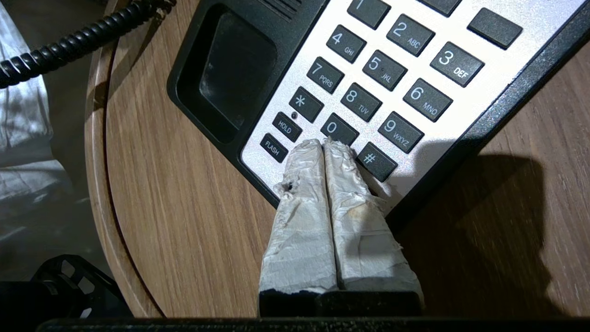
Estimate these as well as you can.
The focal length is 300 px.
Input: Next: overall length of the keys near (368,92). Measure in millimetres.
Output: About 16 mm
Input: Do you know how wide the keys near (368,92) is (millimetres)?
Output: About 10 mm
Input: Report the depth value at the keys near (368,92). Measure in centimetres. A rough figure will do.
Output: About 13 cm
